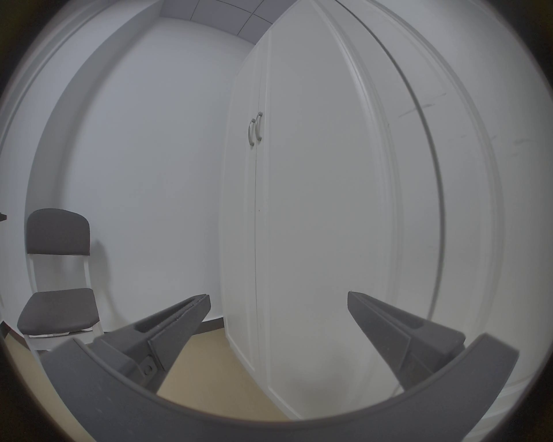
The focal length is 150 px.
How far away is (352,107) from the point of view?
0.188 meters

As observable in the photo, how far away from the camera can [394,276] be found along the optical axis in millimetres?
149

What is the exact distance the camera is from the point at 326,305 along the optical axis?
22.9 centimetres

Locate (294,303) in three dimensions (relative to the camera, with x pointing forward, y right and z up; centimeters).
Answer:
(29.1, 3.8, -17.3)

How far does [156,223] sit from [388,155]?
1.006 metres

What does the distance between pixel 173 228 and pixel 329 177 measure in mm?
885

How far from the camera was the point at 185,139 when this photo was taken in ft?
2.648

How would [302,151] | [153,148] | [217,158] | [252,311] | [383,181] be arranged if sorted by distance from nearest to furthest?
[383,181]
[302,151]
[252,311]
[153,148]
[217,158]

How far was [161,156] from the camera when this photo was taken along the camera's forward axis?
0.720 meters

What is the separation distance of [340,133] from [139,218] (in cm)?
98.7

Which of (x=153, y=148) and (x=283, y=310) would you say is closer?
(x=283, y=310)

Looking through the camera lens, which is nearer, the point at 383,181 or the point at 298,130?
the point at 383,181

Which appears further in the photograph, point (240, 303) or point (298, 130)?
point (240, 303)

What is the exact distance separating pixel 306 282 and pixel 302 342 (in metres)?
0.143

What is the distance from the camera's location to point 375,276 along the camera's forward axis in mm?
168

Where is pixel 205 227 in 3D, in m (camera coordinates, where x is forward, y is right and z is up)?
(0.890, -0.453, -0.033)

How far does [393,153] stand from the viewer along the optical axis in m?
0.149

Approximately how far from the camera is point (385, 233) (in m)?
0.162

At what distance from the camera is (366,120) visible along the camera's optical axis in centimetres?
17.2

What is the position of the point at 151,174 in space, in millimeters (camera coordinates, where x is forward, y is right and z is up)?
(690, -737, 277)

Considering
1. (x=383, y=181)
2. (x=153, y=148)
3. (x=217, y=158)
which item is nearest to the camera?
(x=383, y=181)

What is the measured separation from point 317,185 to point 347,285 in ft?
0.558

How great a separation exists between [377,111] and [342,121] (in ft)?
0.201
